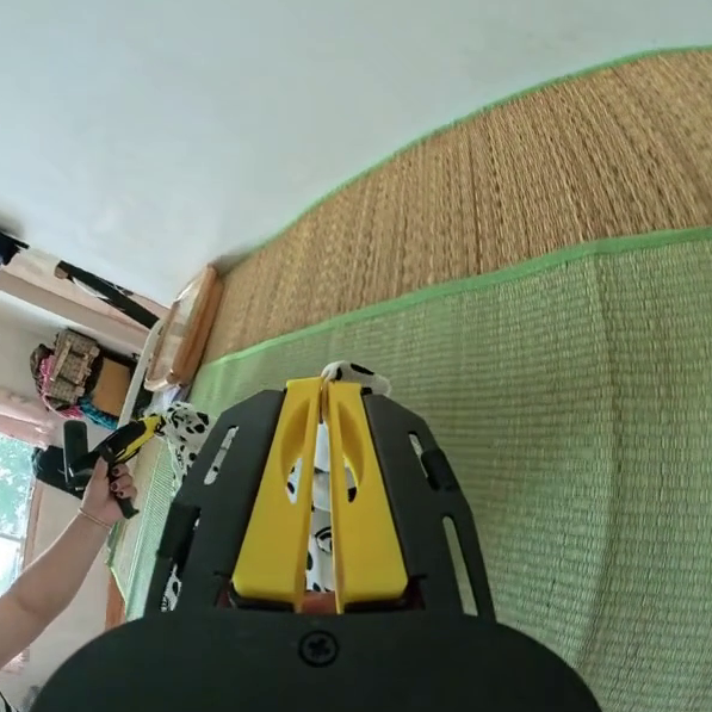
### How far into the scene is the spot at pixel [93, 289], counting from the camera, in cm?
105.2 cm.

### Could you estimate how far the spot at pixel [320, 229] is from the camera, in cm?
55.7 cm.

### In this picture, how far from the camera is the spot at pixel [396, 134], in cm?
44.6 cm.

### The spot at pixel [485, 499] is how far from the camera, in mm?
215 mm.

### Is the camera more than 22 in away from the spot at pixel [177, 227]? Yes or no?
Yes.

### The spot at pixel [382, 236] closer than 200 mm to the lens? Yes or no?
No.

